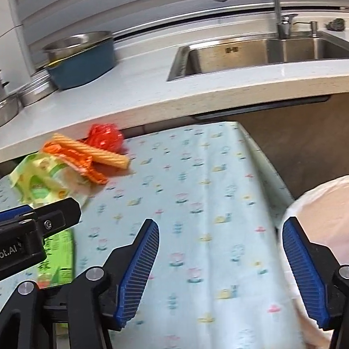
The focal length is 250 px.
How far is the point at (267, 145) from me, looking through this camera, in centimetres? Maybe 52.8 cm.
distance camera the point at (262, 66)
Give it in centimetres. Its depth is about 49.9 cm.
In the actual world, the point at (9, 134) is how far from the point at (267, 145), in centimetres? roughly 71.9 cm
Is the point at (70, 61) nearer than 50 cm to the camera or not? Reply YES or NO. NO
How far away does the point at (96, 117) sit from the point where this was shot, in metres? Roughly 0.498 m from the viewpoint.
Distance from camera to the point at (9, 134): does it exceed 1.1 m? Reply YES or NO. NO
